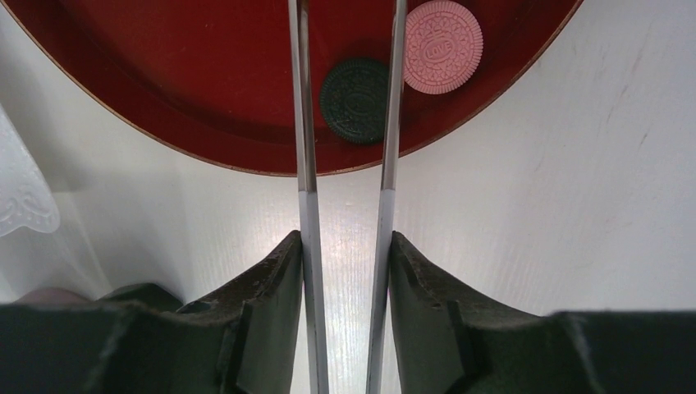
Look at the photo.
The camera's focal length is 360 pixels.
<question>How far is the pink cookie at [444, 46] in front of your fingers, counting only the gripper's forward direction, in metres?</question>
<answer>approx. 0.091 m</answer>
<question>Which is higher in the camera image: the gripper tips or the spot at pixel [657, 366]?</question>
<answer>the gripper tips</answer>
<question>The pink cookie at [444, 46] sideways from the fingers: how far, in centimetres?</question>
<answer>right 4.9 cm</answer>
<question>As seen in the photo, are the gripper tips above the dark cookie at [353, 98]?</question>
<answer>no</answer>
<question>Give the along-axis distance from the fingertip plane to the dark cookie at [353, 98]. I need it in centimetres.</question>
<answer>approx. 7.9 cm</answer>
